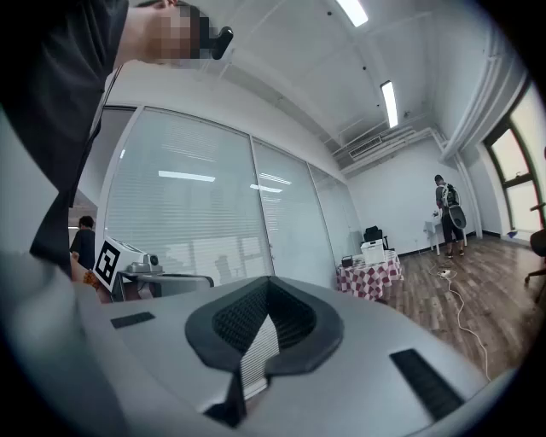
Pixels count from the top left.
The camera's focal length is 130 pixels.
Give me the direct distance from pixel <270, 177> to pixel <254, 239>. Report lengths in meters. Number only.
0.68
Give me the direct distance from pixel <383, 190> to pixel <214, 242>. Report lengths in meters. Number only.
4.13
Give me the direct distance from pixel <328, 210> to pixel <369, 176>. Report lengths in meters. Number only.
2.49
